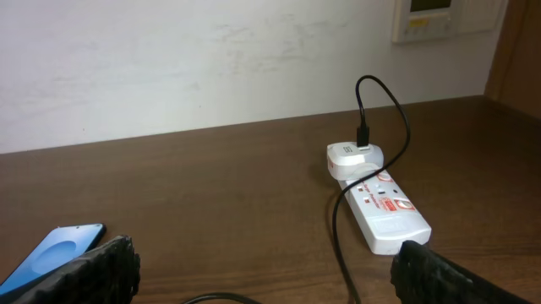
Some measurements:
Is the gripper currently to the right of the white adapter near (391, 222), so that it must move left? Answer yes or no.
no

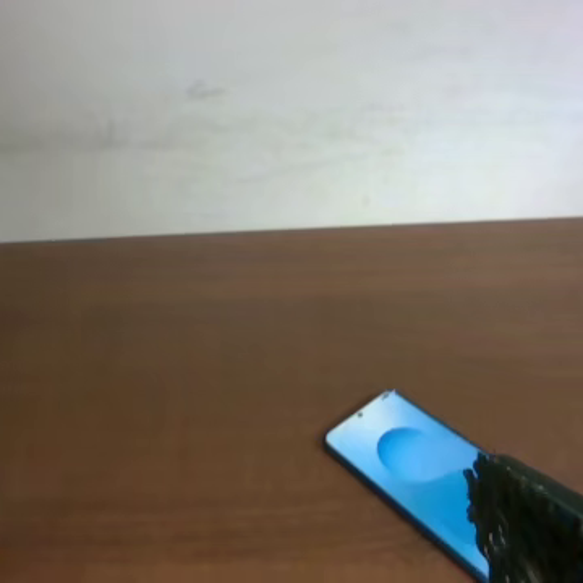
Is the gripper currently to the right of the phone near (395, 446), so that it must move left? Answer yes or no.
no

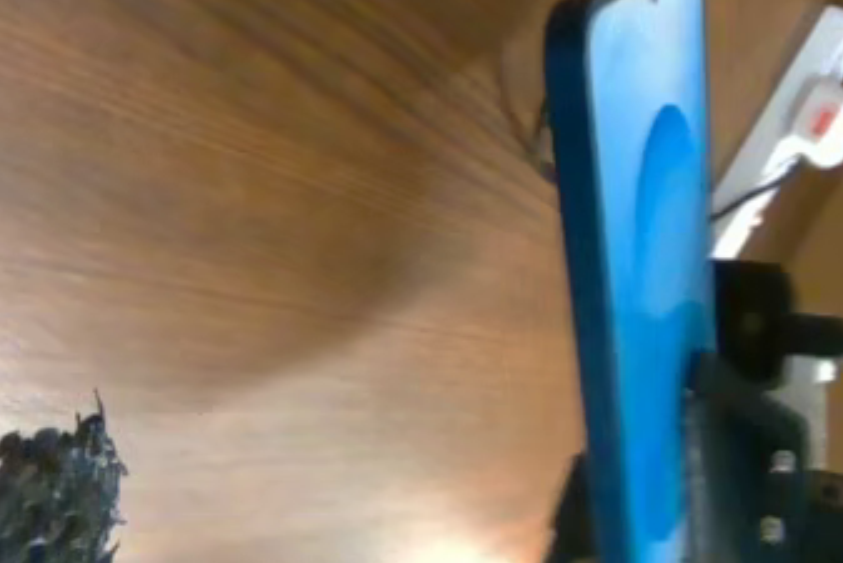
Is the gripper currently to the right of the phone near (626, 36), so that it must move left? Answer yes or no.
no

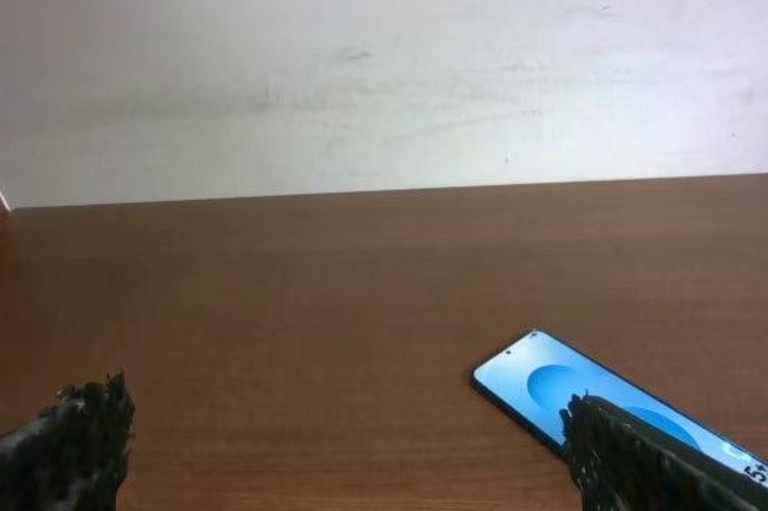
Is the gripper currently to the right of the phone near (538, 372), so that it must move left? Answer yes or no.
no

